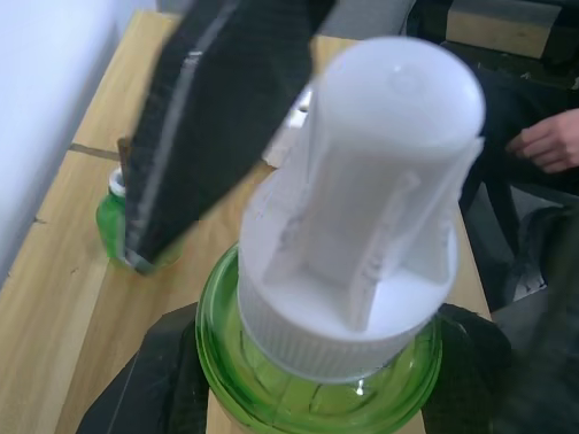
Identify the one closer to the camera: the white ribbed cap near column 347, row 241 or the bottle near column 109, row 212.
white ribbed cap
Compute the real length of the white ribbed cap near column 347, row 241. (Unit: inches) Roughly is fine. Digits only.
2
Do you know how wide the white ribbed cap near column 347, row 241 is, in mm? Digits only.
25
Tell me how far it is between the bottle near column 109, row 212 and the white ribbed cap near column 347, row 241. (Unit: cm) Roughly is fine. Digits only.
24
